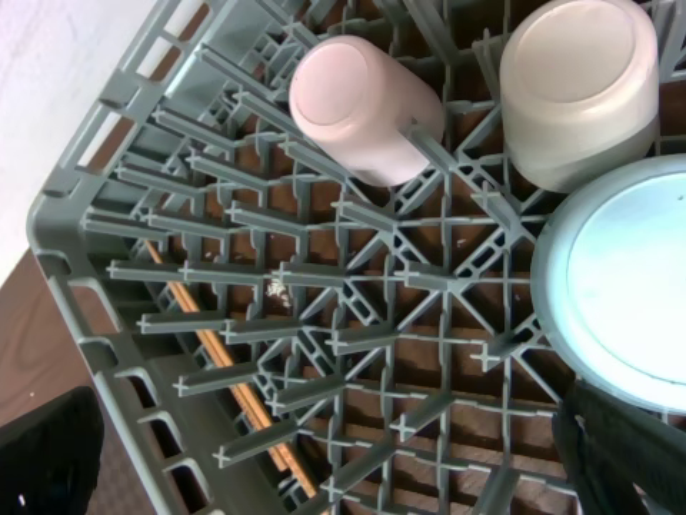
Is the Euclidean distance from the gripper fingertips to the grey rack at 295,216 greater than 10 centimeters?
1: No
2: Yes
2: Yes

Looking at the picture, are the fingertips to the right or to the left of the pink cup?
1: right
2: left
2: left

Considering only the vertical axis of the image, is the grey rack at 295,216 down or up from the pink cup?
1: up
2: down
2: down

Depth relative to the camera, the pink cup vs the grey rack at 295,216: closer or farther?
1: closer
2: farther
1: closer

